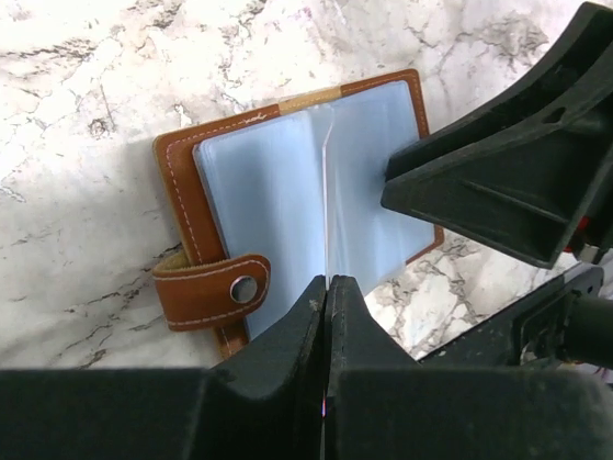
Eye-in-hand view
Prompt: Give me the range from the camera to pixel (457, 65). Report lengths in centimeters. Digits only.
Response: 28.8

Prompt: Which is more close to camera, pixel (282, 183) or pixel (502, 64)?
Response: pixel (282, 183)

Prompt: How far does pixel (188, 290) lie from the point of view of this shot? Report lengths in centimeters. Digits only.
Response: 16.7

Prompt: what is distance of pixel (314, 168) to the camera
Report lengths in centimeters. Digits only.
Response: 21.1

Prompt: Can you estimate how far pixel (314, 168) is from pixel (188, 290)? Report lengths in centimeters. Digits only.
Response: 7.8

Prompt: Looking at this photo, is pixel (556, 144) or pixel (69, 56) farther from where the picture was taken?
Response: pixel (556, 144)

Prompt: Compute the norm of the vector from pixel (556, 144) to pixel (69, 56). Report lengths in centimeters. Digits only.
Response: 17.8

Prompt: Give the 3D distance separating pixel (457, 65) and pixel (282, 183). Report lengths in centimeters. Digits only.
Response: 16.1

